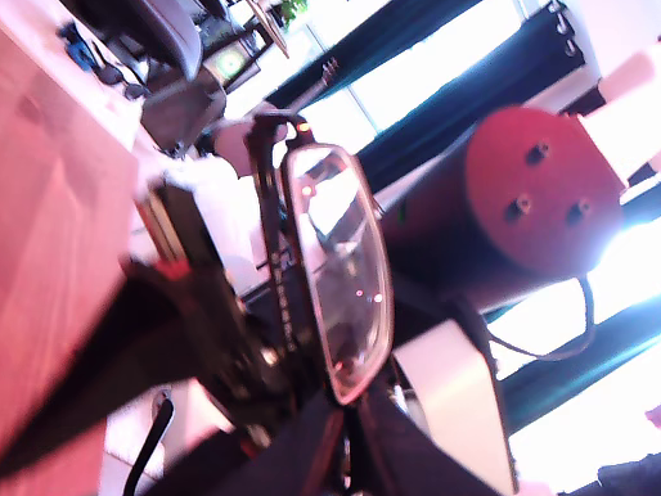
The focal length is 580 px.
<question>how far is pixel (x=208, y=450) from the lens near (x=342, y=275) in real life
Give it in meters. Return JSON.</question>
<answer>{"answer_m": 0.163}</answer>
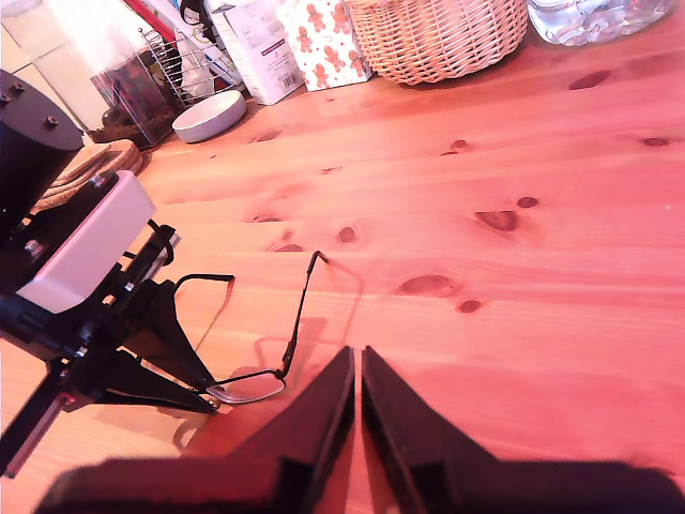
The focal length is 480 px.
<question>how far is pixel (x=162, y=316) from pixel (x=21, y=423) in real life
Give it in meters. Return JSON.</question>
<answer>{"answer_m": 0.087}</answer>
